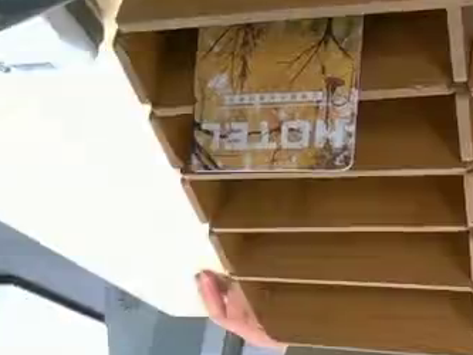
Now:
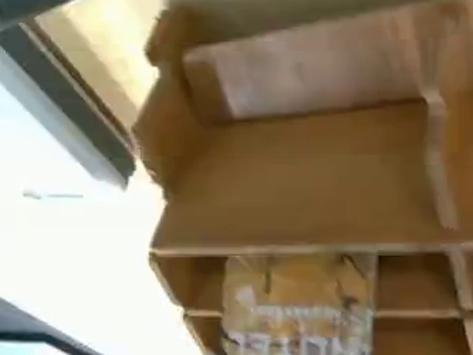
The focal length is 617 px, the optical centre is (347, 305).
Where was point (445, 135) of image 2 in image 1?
out of view
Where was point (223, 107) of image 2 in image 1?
out of view
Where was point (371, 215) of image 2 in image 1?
out of view
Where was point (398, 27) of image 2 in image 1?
out of view
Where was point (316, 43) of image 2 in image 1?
out of view
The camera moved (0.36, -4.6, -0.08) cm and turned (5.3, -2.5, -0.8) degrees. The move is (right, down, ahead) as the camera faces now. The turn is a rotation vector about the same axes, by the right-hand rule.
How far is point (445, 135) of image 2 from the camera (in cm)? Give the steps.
In image 1: out of view, so can't triangulate
Depth ~ 14.1 cm
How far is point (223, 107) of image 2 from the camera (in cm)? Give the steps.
In image 1: out of view, so can't triangulate
Depth ~ 20.4 cm
